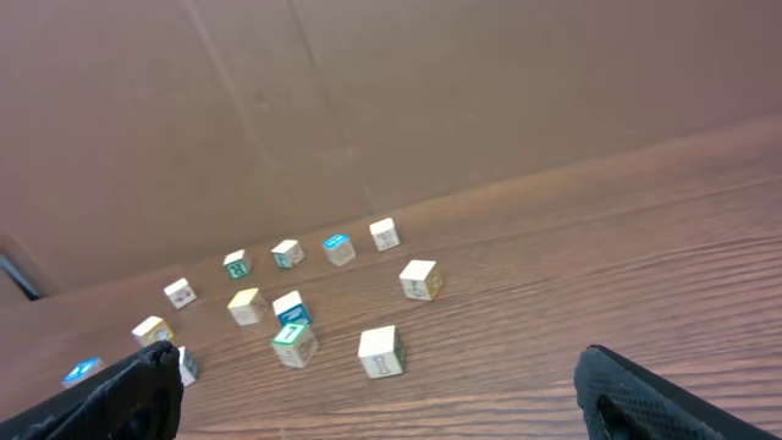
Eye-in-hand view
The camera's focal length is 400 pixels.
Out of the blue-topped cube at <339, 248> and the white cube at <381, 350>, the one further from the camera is the blue-topped cube.
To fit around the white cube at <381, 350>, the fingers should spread 1.3 inches.
